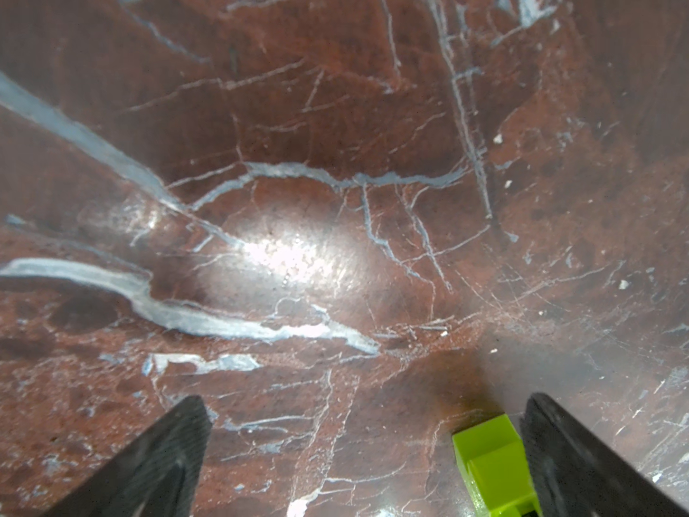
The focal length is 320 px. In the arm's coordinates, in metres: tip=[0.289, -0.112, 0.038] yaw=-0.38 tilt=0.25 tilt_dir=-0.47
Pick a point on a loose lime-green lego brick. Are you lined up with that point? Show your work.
Loose lime-green lego brick: at (495, 464)
Spot straight below the gripper: (347, 336)
Gap right in the picture ≈ 0.067 m
Gap up in the picture ≈ -0.077 m
Picture right, in the arm's axes = (cos(yaw), sin(yaw)) = (cos(-0.38), sin(-0.38)) = (0.929, -0.371)
Picture up, in the arm's axes = (-sin(yaw), cos(yaw)) = (0.371, 0.929)
Move = gap right × picture right + gap up × picture up = 0.067 × (0.929, -0.371) + (-0.077) × (0.371, 0.929) = (0.034, -0.096) m
Target = tip + move = (0.289, -0.112) + (0.034, -0.096) = (0.323, -0.208) m
Length of the move = √(0.034² + (-0.096)²) = 0.102 m
Lined up (within 0.02 m)? 0.102 ≥ 0.02, so no
